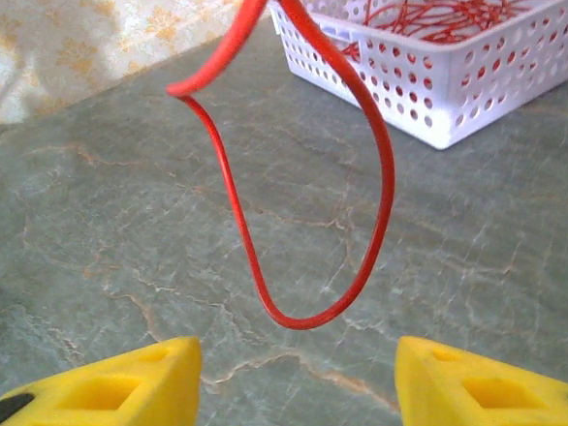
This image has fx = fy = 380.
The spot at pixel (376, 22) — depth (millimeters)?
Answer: Around 461 millimeters
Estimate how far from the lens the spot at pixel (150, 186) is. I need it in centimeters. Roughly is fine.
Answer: Around 33 centimeters
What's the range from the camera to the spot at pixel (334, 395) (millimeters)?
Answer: Around 173 millimeters
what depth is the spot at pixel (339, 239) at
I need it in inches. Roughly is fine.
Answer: Around 10 inches
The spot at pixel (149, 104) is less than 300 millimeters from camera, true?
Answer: No
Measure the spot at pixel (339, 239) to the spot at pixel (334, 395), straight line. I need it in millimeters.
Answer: Around 97 millimeters
